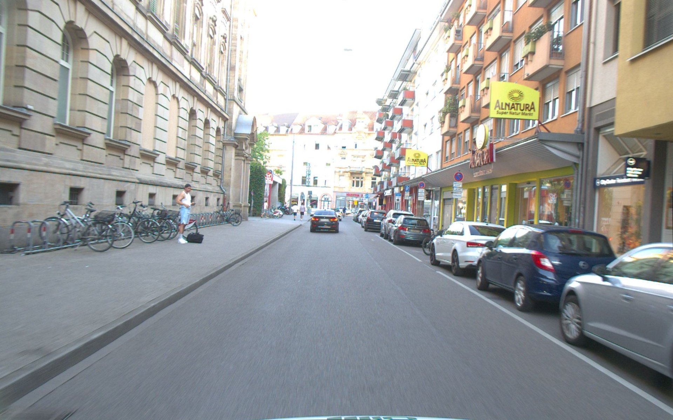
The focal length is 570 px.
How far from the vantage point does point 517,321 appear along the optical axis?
8.47m

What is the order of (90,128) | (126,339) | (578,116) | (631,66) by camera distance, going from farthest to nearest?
(578,116), (90,128), (631,66), (126,339)

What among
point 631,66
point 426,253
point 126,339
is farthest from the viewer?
point 426,253

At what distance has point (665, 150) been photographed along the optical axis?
1411 cm

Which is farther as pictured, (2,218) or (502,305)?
(2,218)

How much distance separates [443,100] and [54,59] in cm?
3315

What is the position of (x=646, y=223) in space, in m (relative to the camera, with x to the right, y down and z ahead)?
(7.70, 0.40, 14.31)

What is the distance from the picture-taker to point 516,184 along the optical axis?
84.5 ft

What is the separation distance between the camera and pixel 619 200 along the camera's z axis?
17.5 m

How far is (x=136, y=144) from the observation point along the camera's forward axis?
21.0 meters

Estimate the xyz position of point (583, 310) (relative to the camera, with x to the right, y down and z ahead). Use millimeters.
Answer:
(3082, 1273, 7228)

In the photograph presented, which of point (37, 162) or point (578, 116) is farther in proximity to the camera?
point (578, 116)

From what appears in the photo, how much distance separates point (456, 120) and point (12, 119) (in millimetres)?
29151

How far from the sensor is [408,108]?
63292 millimetres

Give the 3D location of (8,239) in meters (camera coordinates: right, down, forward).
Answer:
(-7.29, 0.69, 12.36)

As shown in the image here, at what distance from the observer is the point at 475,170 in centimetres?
2842

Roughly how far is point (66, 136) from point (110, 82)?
3.39 metres

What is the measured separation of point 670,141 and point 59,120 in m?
15.5

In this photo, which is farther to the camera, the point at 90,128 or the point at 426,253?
the point at 426,253

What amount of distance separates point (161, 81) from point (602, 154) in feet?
55.7

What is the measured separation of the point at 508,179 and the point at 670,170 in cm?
1196

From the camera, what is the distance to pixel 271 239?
2288cm

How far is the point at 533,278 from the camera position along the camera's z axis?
950cm
